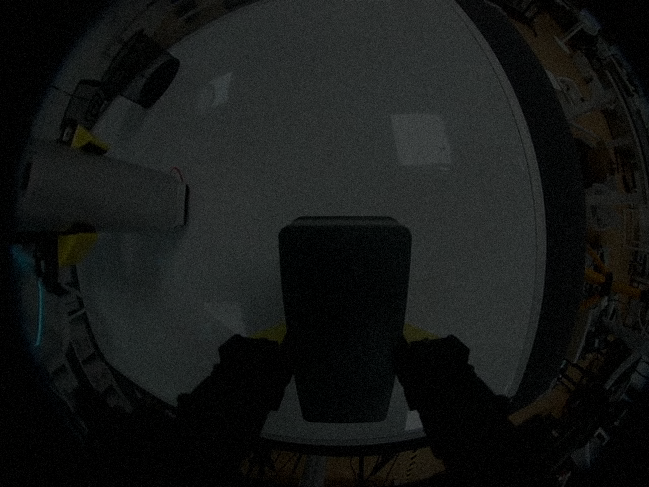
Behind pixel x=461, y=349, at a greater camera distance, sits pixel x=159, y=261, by 10 cm.
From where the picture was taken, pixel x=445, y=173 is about 14 cm away.
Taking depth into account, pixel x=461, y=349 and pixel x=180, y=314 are 24 cm apart.
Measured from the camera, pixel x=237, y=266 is 16 cm away.
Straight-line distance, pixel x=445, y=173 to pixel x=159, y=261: 28 cm.
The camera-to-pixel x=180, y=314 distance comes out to 17 cm.
